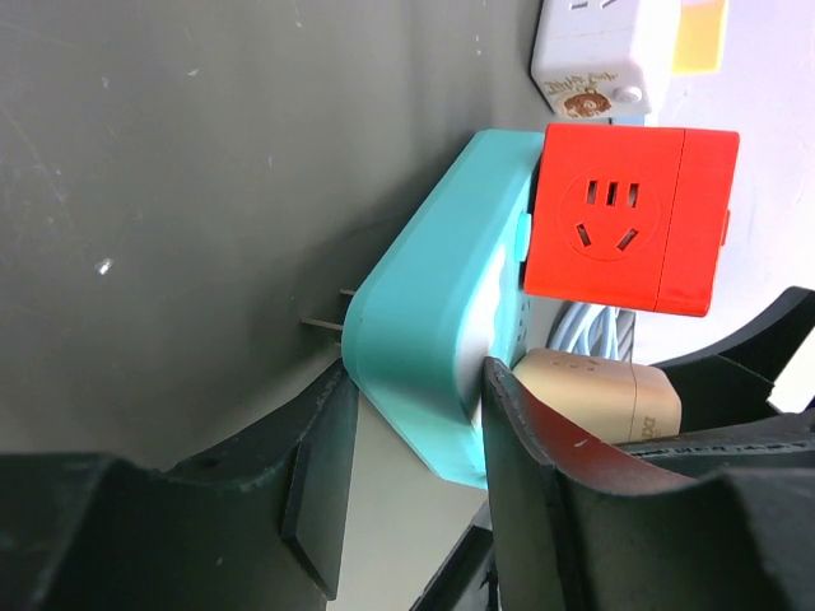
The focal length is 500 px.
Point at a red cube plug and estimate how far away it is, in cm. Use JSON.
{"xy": [629, 215], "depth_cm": 15.4}
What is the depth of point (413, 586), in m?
0.231
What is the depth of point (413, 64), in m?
0.168
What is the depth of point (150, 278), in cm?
10.4
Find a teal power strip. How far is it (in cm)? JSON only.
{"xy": [442, 304], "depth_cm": 12.6}
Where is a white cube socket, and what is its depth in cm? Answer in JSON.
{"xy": [604, 51], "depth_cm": 22.3}
